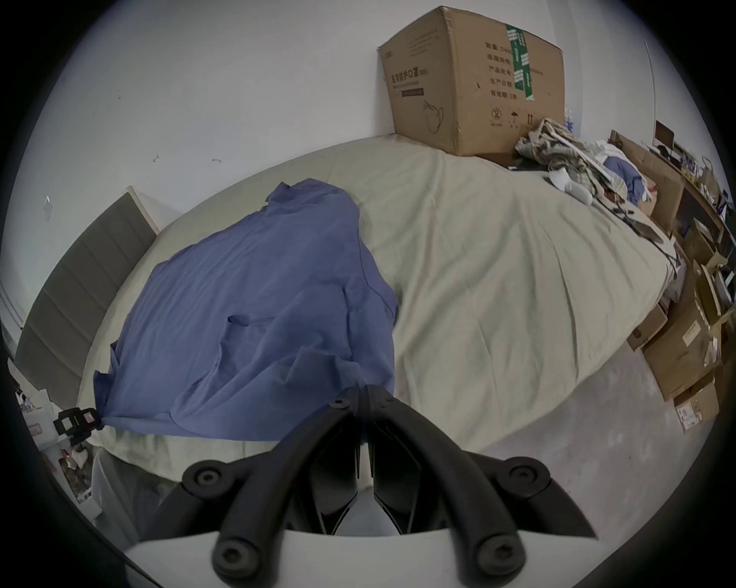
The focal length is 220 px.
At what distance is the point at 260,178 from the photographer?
76.8 cm

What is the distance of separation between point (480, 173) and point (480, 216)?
0.212m

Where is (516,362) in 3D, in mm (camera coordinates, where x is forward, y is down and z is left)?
(160, 61, -133)

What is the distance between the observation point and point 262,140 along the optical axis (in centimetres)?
81.1

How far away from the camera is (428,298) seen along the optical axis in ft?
0.728

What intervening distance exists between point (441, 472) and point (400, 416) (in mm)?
31

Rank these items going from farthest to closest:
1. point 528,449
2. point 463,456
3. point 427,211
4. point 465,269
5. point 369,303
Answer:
1. point 427,211
2. point 465,269
3. point 369,303
4. point 528,449
5. point 463,456

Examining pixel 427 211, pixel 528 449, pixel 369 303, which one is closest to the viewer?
pixel 528 449

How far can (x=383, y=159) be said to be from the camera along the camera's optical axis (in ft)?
1.870

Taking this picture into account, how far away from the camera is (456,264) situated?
0.806ft

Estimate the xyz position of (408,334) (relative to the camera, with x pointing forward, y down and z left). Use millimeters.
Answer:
(200, 37, -37)

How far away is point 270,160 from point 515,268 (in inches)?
45.20

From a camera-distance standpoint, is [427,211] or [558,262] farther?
[427,211]

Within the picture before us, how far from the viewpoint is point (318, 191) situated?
1.360ft

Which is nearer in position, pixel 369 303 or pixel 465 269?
pixel 369 303

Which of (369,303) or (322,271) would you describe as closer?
(369,303)

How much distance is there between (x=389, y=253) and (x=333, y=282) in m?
0.083

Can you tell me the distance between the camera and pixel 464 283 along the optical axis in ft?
0.741

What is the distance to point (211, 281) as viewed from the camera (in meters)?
0.311

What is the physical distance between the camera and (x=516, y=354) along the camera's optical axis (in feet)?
0.539

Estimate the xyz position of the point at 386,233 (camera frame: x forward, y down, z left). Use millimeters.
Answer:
(306, -89, -26)

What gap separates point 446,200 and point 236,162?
3.536ft

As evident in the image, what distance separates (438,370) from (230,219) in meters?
0.622
